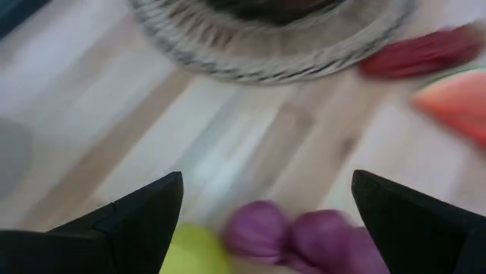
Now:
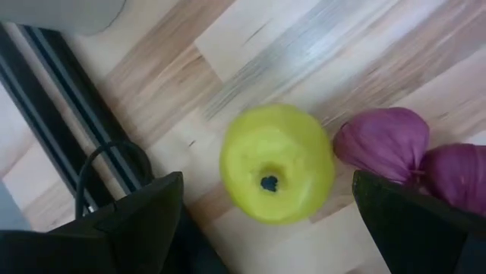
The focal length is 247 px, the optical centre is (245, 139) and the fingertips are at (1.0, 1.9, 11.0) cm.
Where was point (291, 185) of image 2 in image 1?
out of view
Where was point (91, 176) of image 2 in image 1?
out of view
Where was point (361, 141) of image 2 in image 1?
[239, 233]
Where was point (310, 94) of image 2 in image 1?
[201, 210]
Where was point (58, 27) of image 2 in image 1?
out of view
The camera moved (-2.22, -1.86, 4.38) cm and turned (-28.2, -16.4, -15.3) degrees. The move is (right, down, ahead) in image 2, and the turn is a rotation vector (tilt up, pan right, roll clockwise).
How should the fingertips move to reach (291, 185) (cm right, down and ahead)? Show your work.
In image 1: out of view, so can't triangulate
Depth by eye ≈ 12.9 cm
Right of the camera = (x - centre x) × depth / focal length = (291 - 245) × 12.9 / 247 = 2.4 cm
Down from the camera = (y - centre y) × depth / focal length = (185 - 139) × 12.9 / 247 = 2.4 cm
From the fingertips = (right, down, depth) - fingertips = (2.4, 2.4, 12.9) - (1.0, 1.9, 11.0) = (1.4, 0.5, 1.9) cm
Between the fingers? no
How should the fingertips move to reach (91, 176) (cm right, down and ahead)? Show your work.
In image 1: out of view, so can't triangulate
Depth by eye ≈ 23.1 cm
Right of the camera ≈ -14.6 cm
Down from the camera ≈ 3.4 cm
From the fingertips = (right, down, depth) - fingertips = (-14.6, 3.4, 23.1) - (1.0, 1.9, 11.0) = (-15.6, 1.5, 12.1) cm
Between the fingers? no
